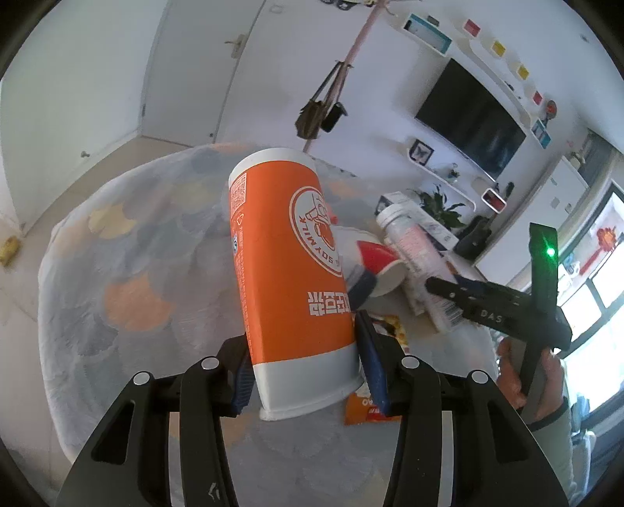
Query: In the camera's frame, with x right, y down, z forward, what is the (x, y, z) position of the orange paper cup in mm?
Result: -10, 6, 96
